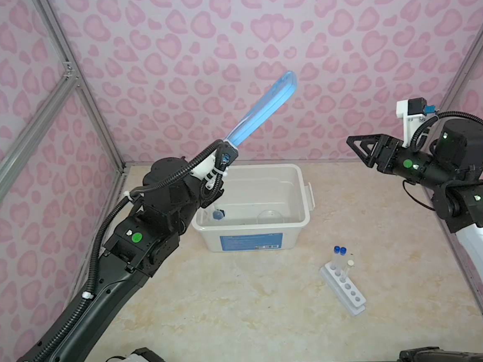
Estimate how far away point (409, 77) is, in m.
0.997
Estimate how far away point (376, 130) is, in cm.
116.2
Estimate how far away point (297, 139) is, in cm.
118.3
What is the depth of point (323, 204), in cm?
110.2
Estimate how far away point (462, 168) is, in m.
0.484
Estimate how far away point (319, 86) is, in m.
1.030
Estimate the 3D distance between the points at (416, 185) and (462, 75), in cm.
39.5
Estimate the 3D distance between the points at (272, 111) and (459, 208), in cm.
33.4
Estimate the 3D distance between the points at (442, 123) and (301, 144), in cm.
49.8
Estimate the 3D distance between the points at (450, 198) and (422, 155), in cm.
10.7
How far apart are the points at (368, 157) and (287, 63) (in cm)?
51.7
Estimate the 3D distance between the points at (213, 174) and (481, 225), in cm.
41.2
